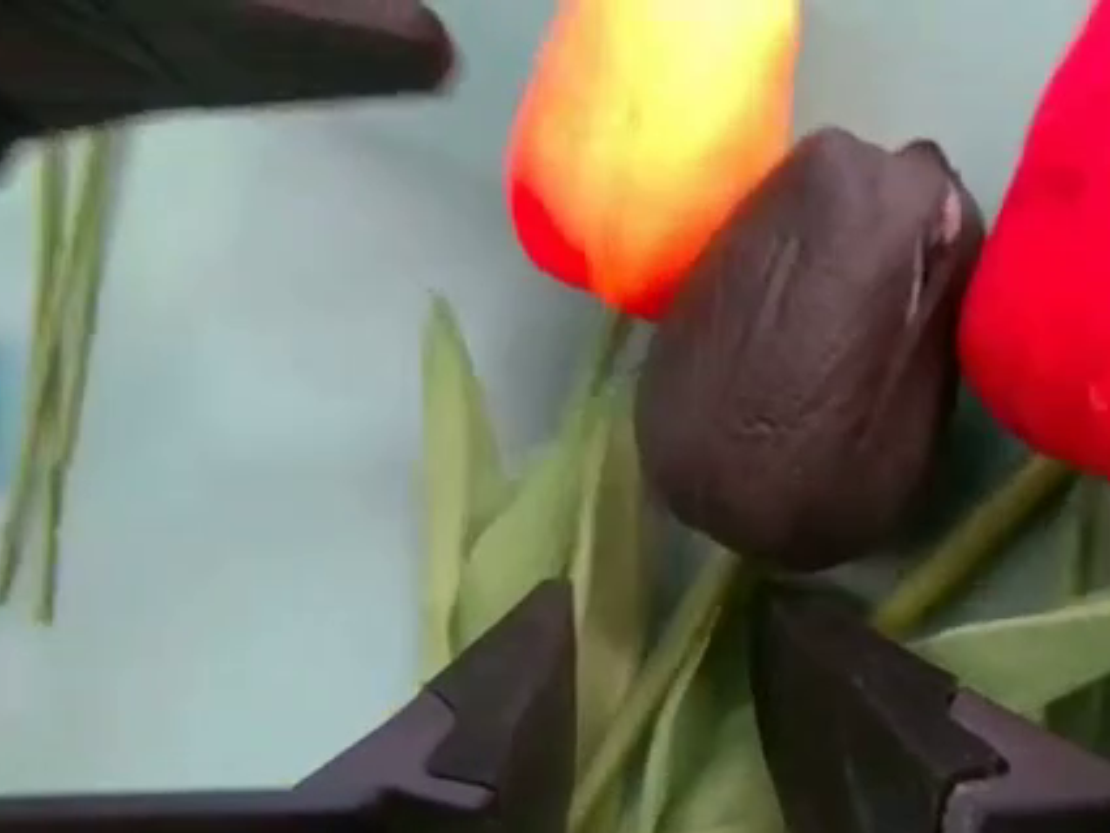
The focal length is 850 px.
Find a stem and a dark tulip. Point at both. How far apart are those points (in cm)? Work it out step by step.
Stem: at (988, 531), depth ≈ 9.2 cm
Dark tulip: at (797, 392), depth ≈ 8.1 cm
Difference in the image plane ≈ 2.7 cm
Depth difference = 9.2 - 8.1 = 1.1 cm
Straight-line distance = sqrt(difference in the image plane^2 + depth difference^2) = sqrt(2.7^2 + 1.1^2) = 2.9 cm
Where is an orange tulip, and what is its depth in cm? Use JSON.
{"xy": [651, 118], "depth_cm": 9.0}
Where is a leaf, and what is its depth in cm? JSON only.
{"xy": [466, 484], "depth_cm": 14.4}
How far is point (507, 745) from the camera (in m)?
0.064
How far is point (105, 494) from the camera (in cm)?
24.5
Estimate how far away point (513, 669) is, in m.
0.077
